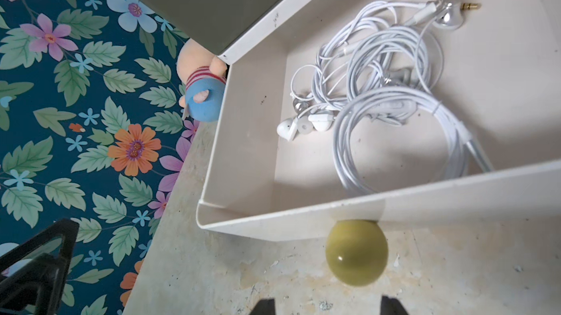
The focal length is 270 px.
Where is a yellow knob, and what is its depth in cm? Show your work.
Pixel: (356, 252)
Endpoints: (325, 253), (388, 253)
Span in the image = 388 − 325 = 63 px
Real span ≈ 2.7 cm
Distance from the camera = focal length × real span ÷ span in the image = 270 × 2.7 ÷ 63 = 11.6 cm
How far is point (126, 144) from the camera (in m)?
0.58
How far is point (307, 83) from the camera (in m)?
0.22
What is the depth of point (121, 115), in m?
0.58
